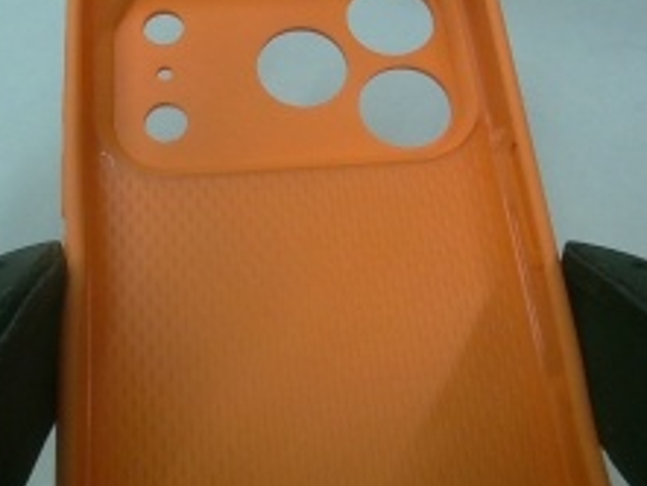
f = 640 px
What depth would a depth sensor at the camera report for the spot at pixel 633,341? A rough figure will do.
8 centimeters
Using depth, how far is the spot at pixel 619,159 from the spot at pixel 440,376? A rough figure will do.
12 centimeters
Estimate how far the spot at pixel 329,267 lies from the spot at pixel 595,349 in the physical scene. A rough figure will do.
4 centimeters
Estimate, in the real 3D scene, the distance from the spot at pixel 481,384 to the spot at pixel 633,341. A rough figure will do.
2 centimeters
In this picture, how far from the camera is the spot at pixel 595,349? A rough figure will do.
9 centimeters
Depth to the spot at pixel 440,376, please. A rough figure will do.
9 centimeters
Estimate the distance between the camera and the spot at pixel 329,267. A rough figure will do.
9 centimeters
What depth would a depth sensor at the camera report for the spot at pixel 619,159? A rough figure will do.
18 centimeters
